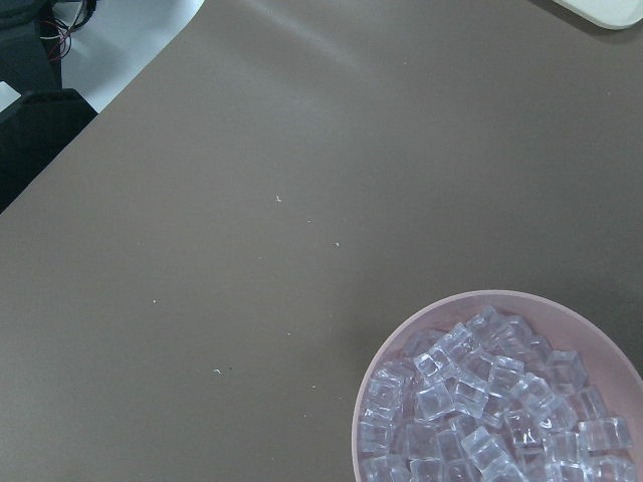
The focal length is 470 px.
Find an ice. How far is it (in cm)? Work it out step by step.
Pixel: (601, 434)
Edge pixels: (603, 418), (606, 449)
Size in pixels = sqrt((606 - 603)**2 + (449 - 418)**2) = 31 px
Physical size ~ 2.1 cm
Depth = focal length * physical size / size in pixels = 470 * 2.1 / 31 = 31.8 cm
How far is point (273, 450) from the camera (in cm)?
39.5
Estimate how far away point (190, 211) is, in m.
0.45
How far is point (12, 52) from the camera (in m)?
0.50
